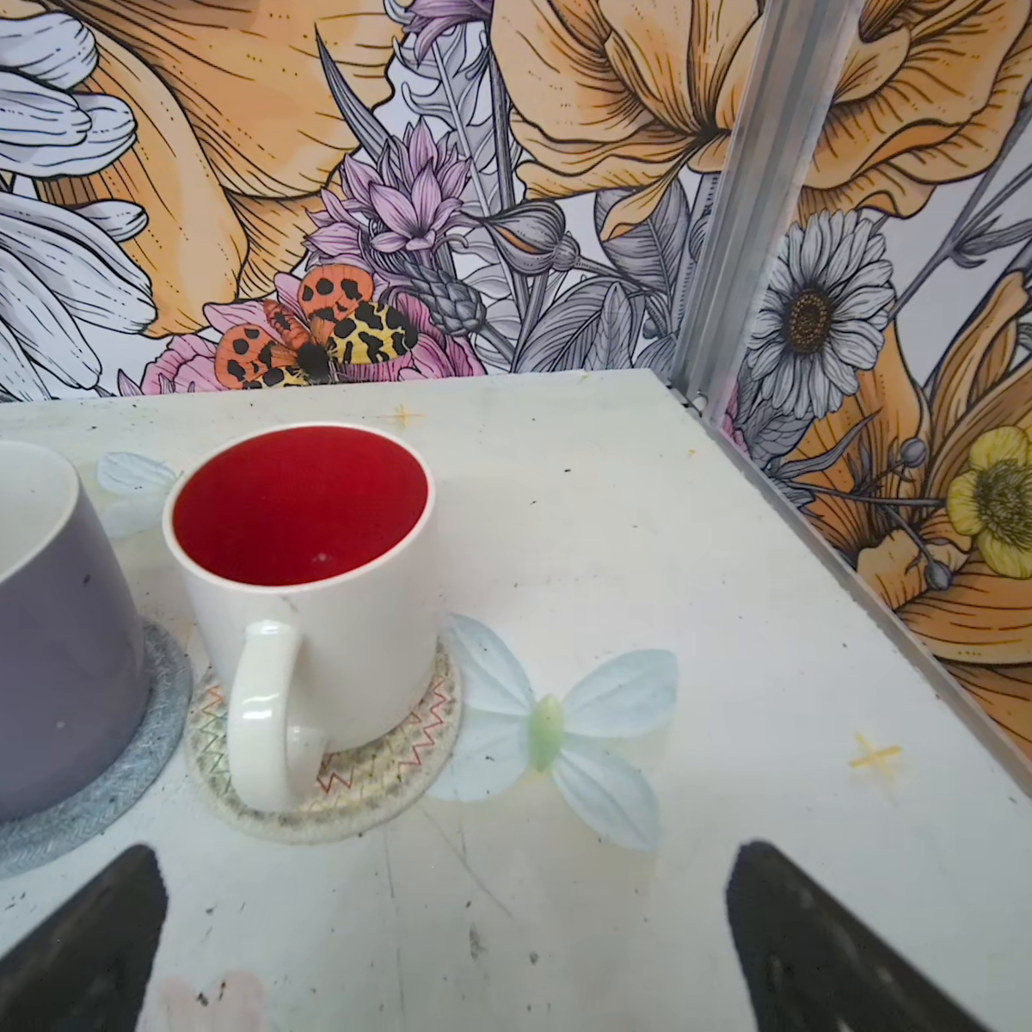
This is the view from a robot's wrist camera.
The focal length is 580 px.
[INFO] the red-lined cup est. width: 7.1cm
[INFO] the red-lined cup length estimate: 10.9cm
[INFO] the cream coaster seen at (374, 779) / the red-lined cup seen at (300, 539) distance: 8.9cm
